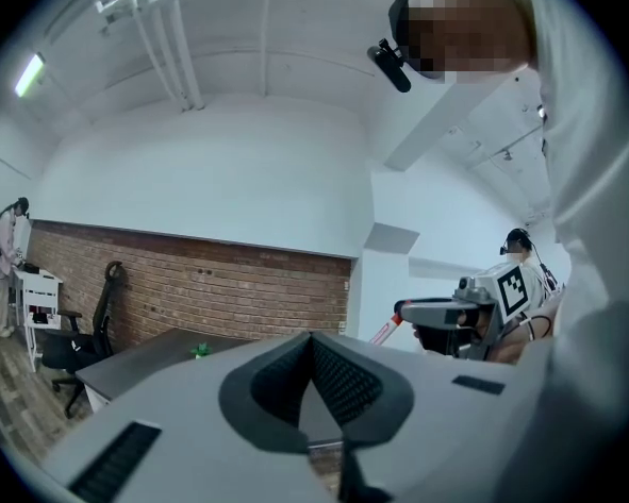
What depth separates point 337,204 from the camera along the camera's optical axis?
119.8 cm

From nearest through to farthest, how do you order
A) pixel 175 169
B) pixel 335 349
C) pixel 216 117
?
pixel 335 349 → pixel 175 169 → pixel 216 117

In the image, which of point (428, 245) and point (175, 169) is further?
point (428, 245)

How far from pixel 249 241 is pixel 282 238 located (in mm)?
220

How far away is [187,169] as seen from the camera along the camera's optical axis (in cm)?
98.8

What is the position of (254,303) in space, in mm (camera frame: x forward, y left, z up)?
(1067, 422, -373)

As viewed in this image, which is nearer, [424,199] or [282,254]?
[282,254]

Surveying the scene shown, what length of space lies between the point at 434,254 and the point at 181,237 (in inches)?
86.38

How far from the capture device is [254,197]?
3.502ft

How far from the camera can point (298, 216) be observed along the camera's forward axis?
3.645 ft

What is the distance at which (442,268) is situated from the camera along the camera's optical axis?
1.431m

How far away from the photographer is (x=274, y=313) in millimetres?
1084

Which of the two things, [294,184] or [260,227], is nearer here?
[260,227]

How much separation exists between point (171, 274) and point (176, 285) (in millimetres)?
90

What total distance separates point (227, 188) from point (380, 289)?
1.322 m

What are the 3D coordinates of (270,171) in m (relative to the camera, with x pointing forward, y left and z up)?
(1.131, 0.330, 0.615)

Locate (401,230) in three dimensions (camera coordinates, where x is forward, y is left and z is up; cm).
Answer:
(103.6, -60.4, 14.7)

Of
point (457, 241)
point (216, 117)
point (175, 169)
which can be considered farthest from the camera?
point (457, 241)

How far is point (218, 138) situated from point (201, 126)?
30.7 centimetres

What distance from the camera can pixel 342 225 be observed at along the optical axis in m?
1.172

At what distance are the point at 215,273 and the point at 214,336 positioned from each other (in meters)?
0.454

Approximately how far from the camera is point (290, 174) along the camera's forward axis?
1.159m

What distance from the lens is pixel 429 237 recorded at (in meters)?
1.353
